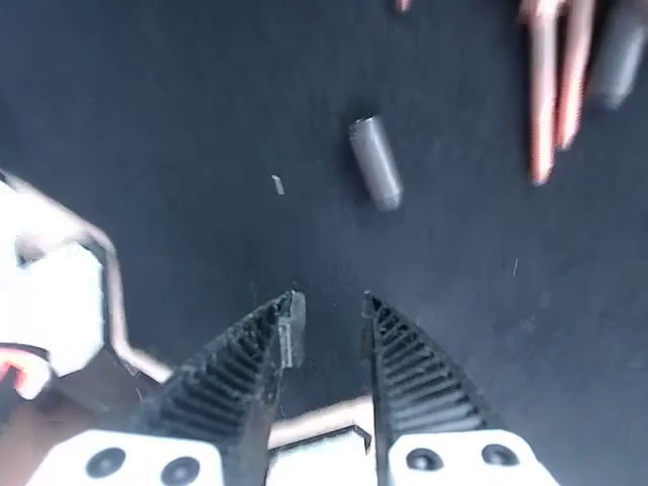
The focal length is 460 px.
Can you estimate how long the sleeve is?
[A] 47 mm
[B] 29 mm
A

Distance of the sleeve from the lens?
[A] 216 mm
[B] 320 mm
A

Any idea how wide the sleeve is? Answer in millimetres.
17 mm

